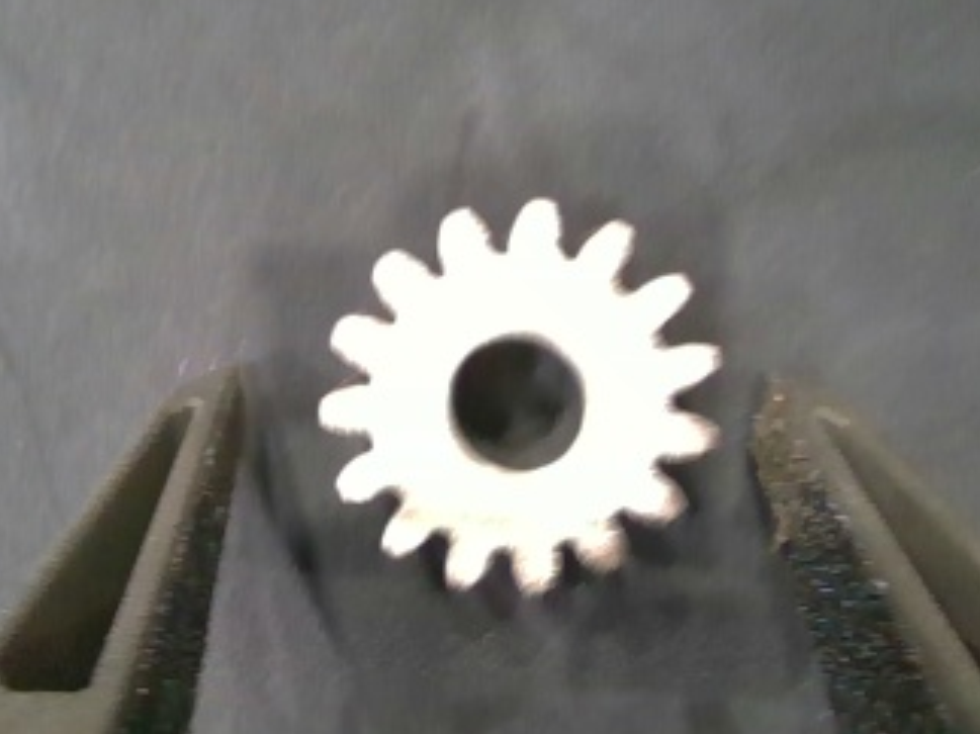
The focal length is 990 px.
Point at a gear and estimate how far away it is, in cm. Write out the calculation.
Position in the image: (526, 301)
Edge pixels: (338, 389), (672, 402)
Span in the image = sqrt((672 - 338)^2 + (402 - 389)^2) = 334 px
Physical span: about 3.7 cm
Distance from the camera = focal length * physical span / span in the image = 990 * 3.7 / 334 = 11.0 cm
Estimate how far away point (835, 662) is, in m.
0.099
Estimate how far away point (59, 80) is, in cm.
12.9
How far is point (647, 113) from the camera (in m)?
0.126
